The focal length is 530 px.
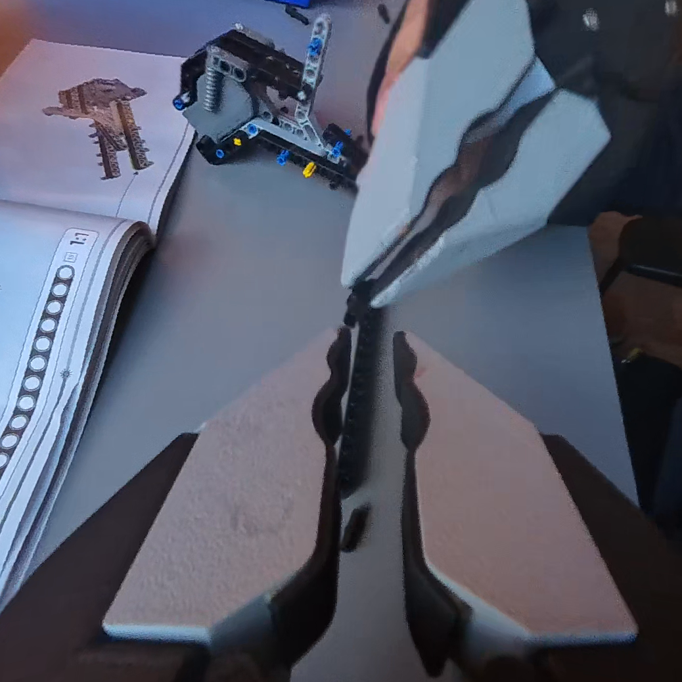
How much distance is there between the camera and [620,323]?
1.366 metres

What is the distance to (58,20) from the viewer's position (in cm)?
43.3

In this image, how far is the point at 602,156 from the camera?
0.175 meters

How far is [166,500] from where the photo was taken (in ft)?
0.267

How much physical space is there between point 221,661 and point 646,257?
497 millimetres

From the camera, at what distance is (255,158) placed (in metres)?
0.348

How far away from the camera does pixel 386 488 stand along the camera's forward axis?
0.213m

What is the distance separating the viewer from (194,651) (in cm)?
6.1

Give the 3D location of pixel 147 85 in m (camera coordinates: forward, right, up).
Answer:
(0.385, -0.129, 0.170)

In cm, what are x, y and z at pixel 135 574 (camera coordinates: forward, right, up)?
(7.0, -2.7, -3.2)

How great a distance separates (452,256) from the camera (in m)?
0.152

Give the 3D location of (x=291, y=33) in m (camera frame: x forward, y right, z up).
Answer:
(0.464, -0.038, 0.249)

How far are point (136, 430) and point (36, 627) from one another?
0.535ft

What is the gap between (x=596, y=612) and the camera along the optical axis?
0.201 ft
